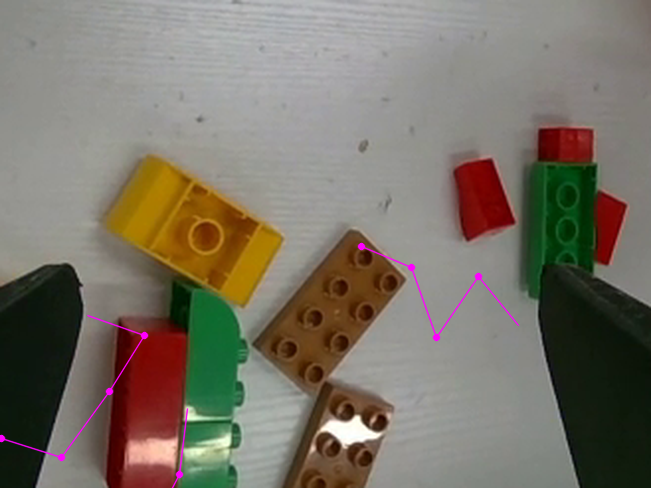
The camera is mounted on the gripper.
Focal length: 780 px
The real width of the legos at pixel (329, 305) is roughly 3.3 cm.
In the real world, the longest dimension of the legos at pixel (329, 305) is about 6.2 cm.
